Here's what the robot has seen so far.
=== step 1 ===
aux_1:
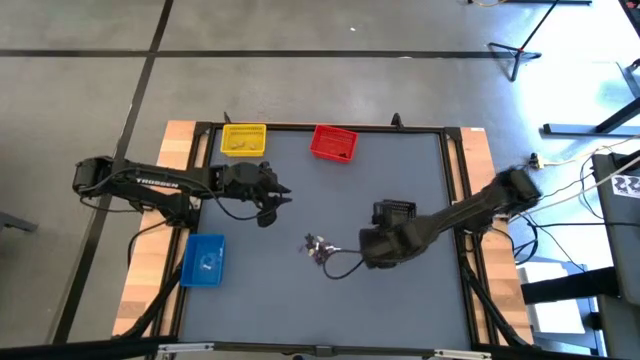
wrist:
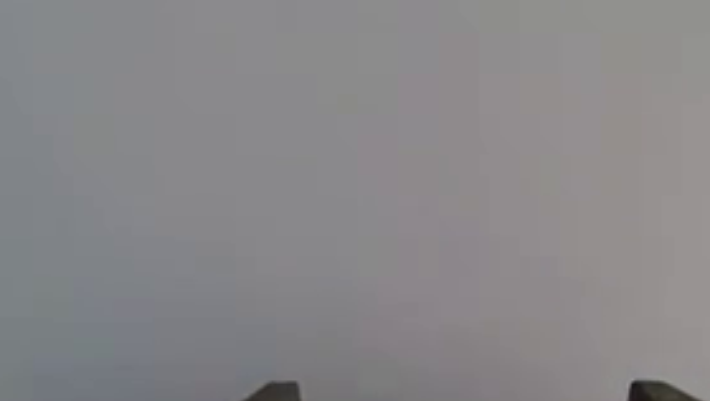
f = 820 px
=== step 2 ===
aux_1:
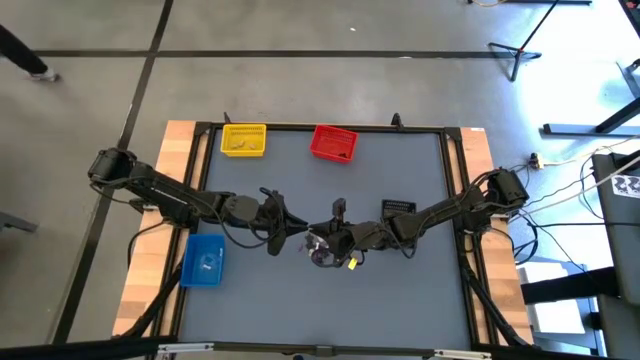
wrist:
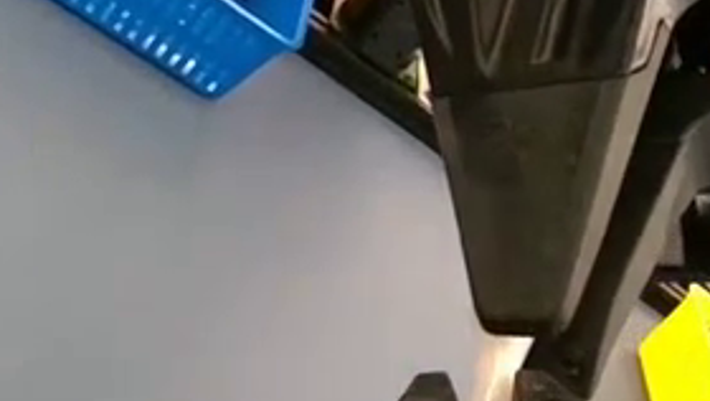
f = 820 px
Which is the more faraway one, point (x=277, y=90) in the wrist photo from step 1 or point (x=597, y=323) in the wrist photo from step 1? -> point (x=597, y=323) in the wrist photo from step 1
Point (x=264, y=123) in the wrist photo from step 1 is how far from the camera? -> 0.194 m
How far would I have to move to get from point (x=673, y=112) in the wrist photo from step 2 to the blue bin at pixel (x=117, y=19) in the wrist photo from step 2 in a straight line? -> 0.293 m
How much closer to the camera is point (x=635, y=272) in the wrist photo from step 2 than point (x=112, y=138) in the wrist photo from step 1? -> 0.052 m
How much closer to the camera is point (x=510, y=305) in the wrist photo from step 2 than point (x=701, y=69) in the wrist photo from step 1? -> 0.139 m
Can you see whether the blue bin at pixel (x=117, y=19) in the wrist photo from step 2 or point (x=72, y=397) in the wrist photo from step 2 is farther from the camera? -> the blue bin at pixel (x=117, y=19) in the wrist photo from step 2
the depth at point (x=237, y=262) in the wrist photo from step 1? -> 0.191 m
